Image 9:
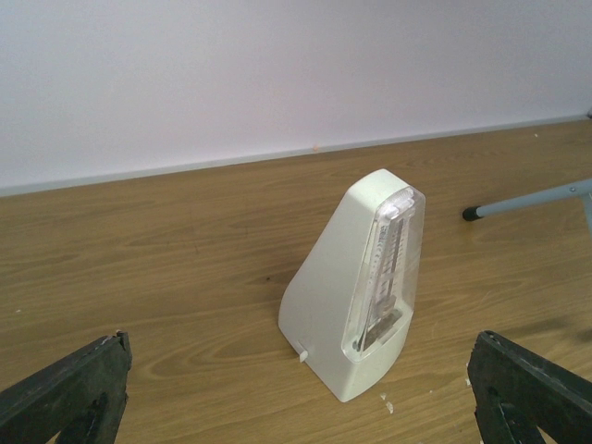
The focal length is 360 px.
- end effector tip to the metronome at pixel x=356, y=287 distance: 16.1cm.
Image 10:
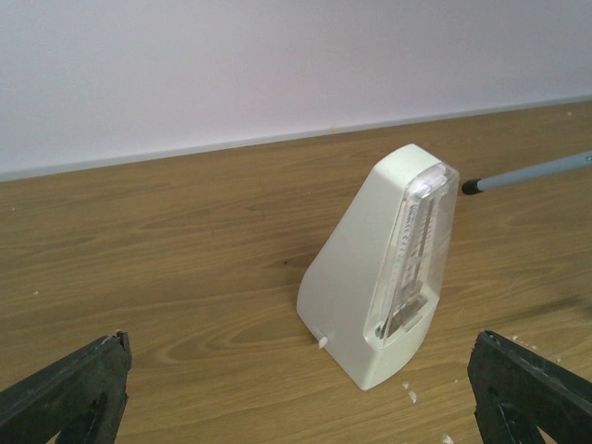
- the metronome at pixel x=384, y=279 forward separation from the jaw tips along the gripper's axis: 13.0cm.
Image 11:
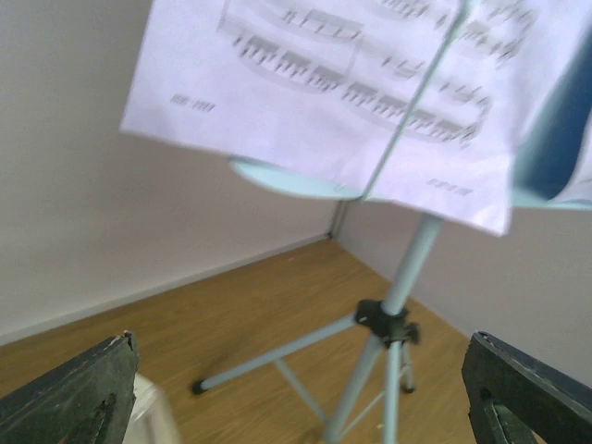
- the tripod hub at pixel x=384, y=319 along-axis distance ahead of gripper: 22.6cm.
